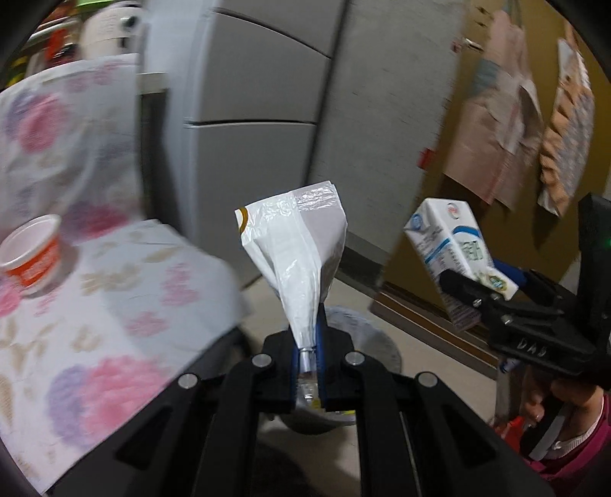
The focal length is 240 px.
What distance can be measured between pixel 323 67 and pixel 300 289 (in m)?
0.818

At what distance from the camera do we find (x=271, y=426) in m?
0.504

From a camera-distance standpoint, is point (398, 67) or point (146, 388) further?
point (398, 67)

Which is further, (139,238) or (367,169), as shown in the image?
(367,169)

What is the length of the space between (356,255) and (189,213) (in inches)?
28.44

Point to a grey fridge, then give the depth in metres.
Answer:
(259, 77), 0.440 metres

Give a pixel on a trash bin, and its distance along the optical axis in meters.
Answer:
(366, 344), 0.520 meters

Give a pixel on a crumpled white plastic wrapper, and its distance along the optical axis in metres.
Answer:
[296, 244], 0.141 metres

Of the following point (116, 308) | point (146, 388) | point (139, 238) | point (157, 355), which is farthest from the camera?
point (139, 238)

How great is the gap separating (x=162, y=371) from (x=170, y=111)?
21.80 inches

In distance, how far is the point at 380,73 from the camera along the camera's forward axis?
620 mm

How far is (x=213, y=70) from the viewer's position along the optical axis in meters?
0.336

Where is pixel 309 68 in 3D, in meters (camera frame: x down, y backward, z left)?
(-0.590, -0.557, -0.015)

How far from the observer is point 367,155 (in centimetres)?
80.4

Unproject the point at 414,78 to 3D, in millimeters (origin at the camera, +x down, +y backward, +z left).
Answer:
(-619, -569, -381)

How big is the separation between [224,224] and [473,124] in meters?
0.761

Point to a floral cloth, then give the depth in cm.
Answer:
(113,306), 20.1 cm

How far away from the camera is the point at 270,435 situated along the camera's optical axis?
0.481 m

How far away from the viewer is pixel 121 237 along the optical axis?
0.302 metres

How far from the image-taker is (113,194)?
32.1cm

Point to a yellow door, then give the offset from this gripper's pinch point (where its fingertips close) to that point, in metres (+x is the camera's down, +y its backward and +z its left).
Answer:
(443,220), offset (-0.066, -0.038, -0.115)

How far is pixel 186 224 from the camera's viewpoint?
55.8cm
